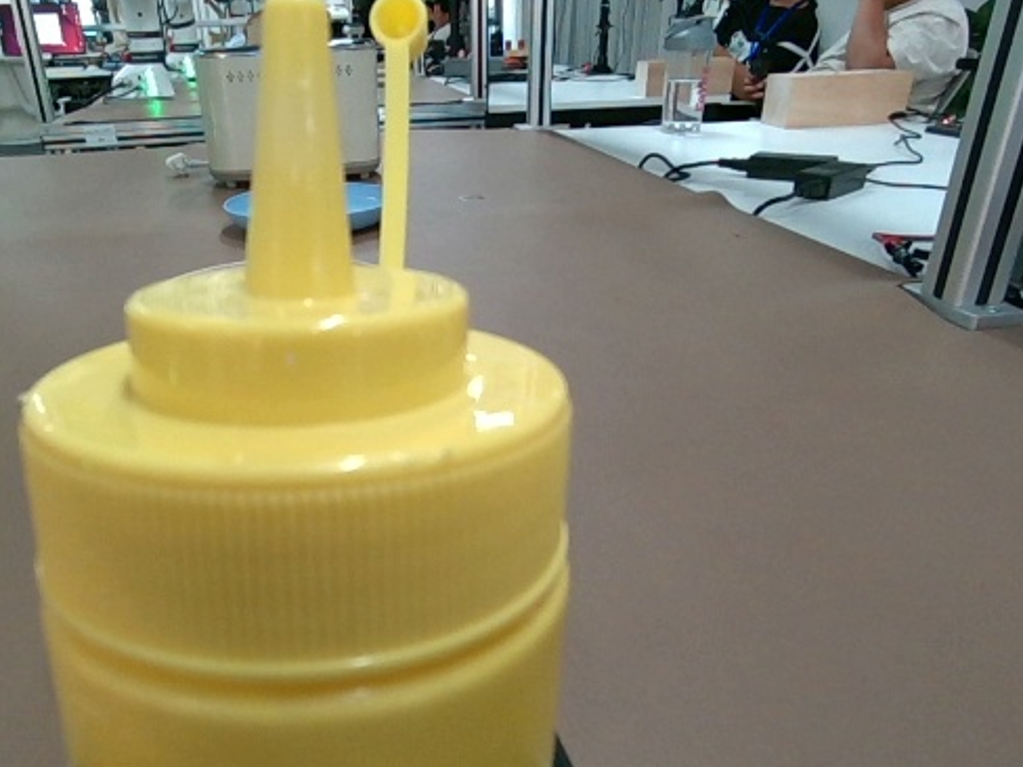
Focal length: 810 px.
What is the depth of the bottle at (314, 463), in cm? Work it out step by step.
Physical span: about 5.4 cm
Edge pixels: (26, 463), (569, 463)
Span in the image = 569 - 26 = 543 px
Depth = focal length * physical span / span in the image = 810 * 5.4 / 543 = 8.1 cm
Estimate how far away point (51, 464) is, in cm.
7.5
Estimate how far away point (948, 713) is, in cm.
25.8
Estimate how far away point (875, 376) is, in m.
0.495
